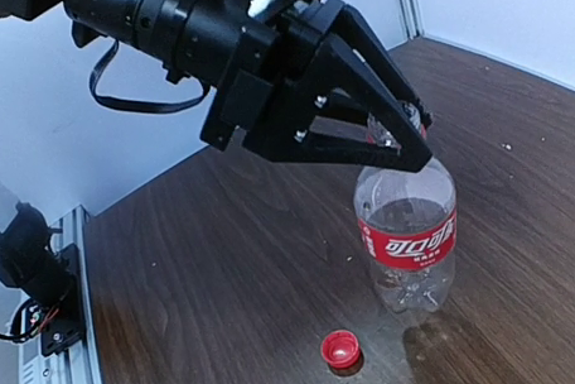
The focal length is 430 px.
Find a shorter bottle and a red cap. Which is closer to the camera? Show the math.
Shorter bottle: pixel (406, 240), depth ≈ 24.3 cm
Red cap: pixel (339, 350), depth ≈ 33.9 cm
Comparison: 24.3 < 33.9
Closer: shorter bottle
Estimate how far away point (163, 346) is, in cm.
41.2
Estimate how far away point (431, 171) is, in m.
0.236
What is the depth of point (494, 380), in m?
0.289
